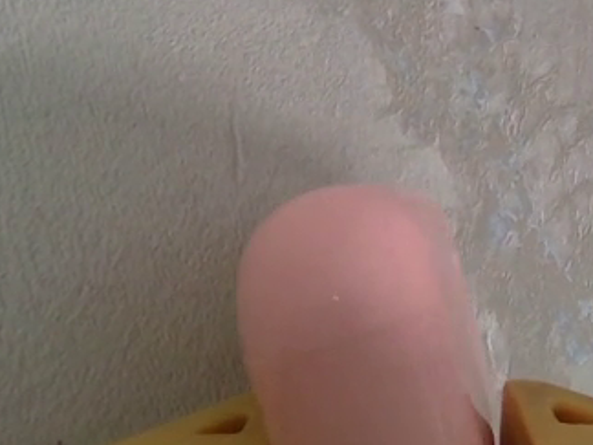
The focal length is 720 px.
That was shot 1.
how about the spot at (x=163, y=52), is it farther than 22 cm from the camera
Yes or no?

No.

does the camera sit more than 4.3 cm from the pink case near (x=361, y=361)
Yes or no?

Yes.

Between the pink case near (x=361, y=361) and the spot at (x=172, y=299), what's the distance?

Close to 5 cm.

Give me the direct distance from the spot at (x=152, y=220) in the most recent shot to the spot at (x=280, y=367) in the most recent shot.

I get 5 cm.

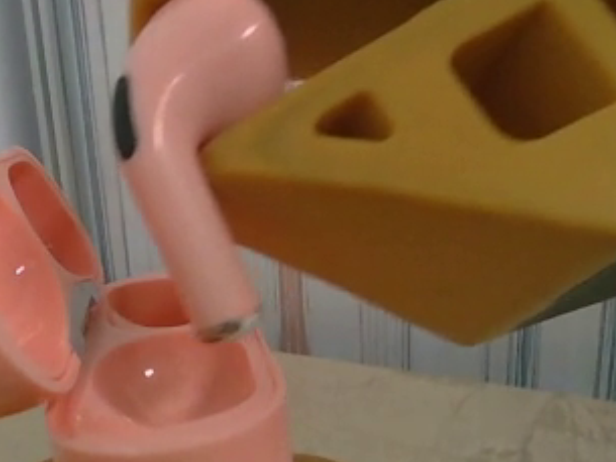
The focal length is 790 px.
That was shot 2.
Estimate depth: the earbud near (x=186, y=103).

Estimated at 7 cm.

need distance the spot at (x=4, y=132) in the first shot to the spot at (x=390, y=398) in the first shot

It's about 6 cm.

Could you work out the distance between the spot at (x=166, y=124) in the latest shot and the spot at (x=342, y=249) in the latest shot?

Just about 2 cm.

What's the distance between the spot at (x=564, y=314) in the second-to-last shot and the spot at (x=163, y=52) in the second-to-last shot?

Best guess: 10 cm.

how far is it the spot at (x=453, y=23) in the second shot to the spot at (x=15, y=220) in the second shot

The distance is about 4 cm.

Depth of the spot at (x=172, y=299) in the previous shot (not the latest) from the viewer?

The spot at (x=172, y=299) in the previous shot (not the latest) sits about 11 cm away.

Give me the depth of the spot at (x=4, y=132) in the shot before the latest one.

The camera is 10 cm from the spot at (x=4, y=132) in the shot before the latest one.

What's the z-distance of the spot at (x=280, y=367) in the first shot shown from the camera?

Around 7 cm.

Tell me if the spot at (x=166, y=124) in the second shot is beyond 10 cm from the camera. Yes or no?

No.

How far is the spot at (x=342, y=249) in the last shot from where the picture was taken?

Roughly 8 cm from the viewpoint.

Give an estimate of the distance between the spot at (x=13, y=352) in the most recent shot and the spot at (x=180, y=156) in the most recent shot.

approx 2 cm

